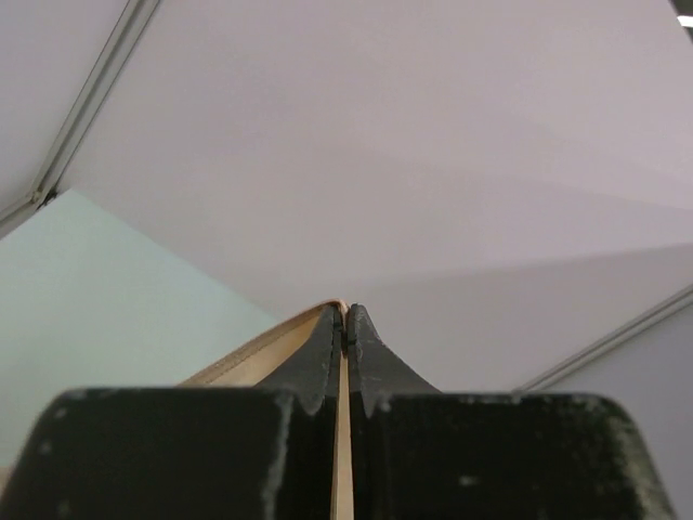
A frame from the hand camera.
Q: Not the pixel distance, the real one: how far is point column 101, row 98 from point column 502, row 64?
A: 681 millimetres.
Q: Tell me the distance between the camera and point column 0, row 356.
A: 553 millimetres.
Q: Point column 23, row 239 vs point column 28, row 398: is the first one nearer the camera? Answer yes or no.
A: No.
Q: please estimate depth for point column 502, row 64
A: 694 millimetres.
